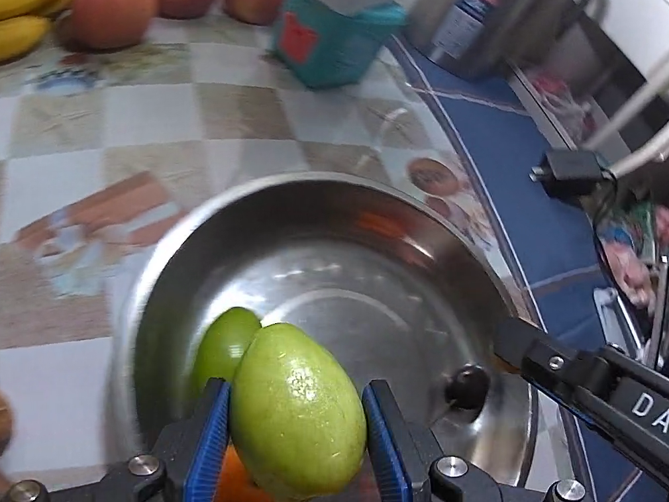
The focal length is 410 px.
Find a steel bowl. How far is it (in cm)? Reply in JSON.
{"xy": [338, 255], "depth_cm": 24.9}
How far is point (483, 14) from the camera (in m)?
0.343
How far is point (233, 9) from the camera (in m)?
0.325
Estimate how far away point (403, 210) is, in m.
0.245
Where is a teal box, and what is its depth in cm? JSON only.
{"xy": [331, 50], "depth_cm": 28.0}
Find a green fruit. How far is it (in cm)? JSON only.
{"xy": [298, 423], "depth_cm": 10.2}
